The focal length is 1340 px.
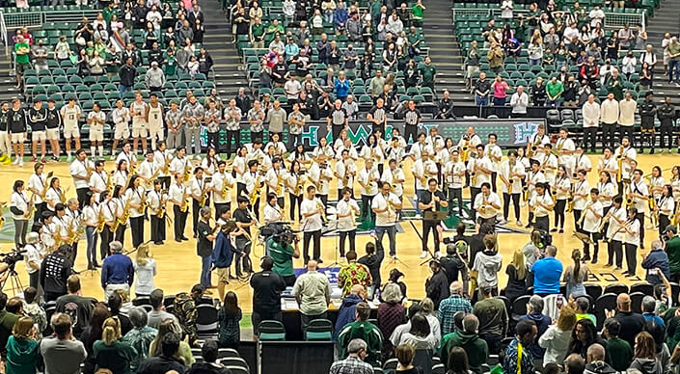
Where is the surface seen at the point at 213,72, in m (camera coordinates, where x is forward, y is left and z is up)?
(37.78, 3.57, 3.23)

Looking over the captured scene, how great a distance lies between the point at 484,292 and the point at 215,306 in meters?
3.52

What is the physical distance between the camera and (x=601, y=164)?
26.3 metres

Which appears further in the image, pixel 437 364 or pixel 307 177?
pixel 307 177

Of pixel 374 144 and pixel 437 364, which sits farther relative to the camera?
pixel 374 144

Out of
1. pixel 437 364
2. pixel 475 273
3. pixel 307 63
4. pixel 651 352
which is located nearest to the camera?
pixel 651 352

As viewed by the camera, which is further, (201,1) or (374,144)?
(201,1)

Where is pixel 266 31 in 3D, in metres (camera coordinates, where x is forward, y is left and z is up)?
(38.67, 2.12, 4.52)

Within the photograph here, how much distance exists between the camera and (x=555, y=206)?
2559 cm

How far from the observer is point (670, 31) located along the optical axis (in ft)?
132

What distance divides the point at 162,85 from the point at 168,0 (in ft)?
18.1

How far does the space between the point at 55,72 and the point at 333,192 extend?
35.5ft

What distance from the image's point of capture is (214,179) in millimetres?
24514

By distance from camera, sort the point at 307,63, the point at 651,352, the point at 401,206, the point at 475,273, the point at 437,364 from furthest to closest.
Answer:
1. the point at 307,63
2. the point at 401,206
3. the point at 475,273
4. the point at 437,364
5. the point at 651,352

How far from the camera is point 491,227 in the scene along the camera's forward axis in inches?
922

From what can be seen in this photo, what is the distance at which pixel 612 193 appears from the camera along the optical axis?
77.3 ft

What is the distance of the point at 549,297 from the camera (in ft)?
55.3

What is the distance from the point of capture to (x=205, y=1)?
41.8 metres

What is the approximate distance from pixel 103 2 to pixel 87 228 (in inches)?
696

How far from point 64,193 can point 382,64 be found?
14.6 metres

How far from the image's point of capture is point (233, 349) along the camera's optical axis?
16.2 m

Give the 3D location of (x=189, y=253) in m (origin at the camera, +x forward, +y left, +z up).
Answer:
(24.46, 2.75, -1.20)

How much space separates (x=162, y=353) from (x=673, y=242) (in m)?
10.7
